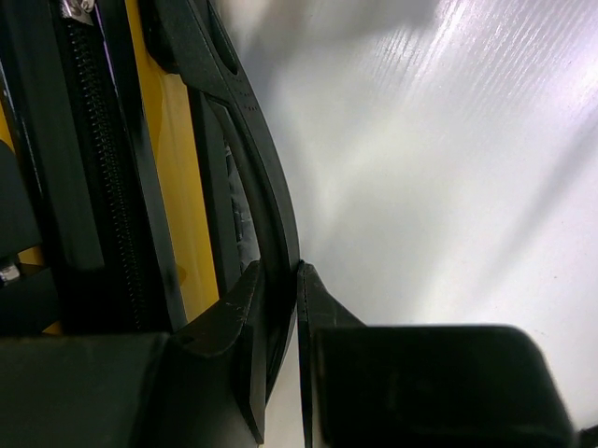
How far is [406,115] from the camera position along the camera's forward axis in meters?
0.197

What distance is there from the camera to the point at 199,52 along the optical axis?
0.373 ft

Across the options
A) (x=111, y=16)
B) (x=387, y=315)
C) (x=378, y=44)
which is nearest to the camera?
(x=111, y=16)

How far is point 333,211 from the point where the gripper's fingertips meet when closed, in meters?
0.082

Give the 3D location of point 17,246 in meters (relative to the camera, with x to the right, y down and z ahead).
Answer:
(-0.078, 0.006, 0.100)

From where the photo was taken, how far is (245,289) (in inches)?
4.38

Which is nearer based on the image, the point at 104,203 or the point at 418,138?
the point at 104,203

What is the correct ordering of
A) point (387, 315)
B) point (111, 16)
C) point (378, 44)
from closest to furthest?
point (111, 16) → point (378, 44) → point (387, 315)

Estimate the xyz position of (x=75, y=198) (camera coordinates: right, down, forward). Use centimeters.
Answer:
(-7.0, -0.9, 11.3)

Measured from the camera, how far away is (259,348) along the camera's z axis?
99 millimetres

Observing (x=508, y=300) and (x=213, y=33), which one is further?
(x=508, y=300)

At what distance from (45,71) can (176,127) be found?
0.153ft

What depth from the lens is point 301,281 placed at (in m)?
0.120

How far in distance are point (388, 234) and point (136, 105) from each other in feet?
0.497

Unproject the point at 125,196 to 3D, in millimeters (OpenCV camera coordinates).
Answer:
(-57, -10, 118)

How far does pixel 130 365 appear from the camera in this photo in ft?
0.115

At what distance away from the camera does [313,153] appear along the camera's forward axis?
0.214 m

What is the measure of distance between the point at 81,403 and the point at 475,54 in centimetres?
20.9

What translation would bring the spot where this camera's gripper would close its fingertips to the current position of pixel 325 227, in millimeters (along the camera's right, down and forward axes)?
(21, -18, 77)

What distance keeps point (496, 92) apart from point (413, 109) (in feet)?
0.134

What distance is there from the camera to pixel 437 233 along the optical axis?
0.693 ft

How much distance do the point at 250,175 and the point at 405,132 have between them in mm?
112

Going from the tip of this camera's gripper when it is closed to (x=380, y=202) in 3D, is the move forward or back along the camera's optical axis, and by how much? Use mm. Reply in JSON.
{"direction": "forward", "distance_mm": 65}

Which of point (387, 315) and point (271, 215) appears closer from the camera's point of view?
point (271, 215)

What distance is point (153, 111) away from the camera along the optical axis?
130mm

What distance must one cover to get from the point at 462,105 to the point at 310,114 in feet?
0.263

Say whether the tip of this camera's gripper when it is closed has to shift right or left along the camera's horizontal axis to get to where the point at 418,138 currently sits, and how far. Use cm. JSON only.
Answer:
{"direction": "right", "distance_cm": 7.0}
